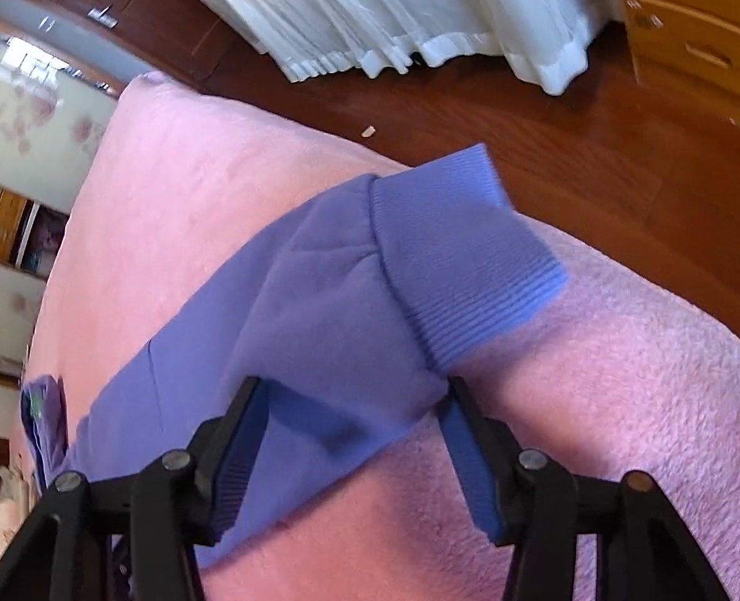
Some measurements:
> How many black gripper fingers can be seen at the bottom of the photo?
There are two black gripper fingers.
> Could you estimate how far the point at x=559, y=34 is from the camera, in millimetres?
It's about 500mm away.
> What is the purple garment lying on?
A fuzzy pink surface
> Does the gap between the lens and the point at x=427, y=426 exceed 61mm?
Yep
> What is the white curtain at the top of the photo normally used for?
It is used to cover a window and block light or give privacy.
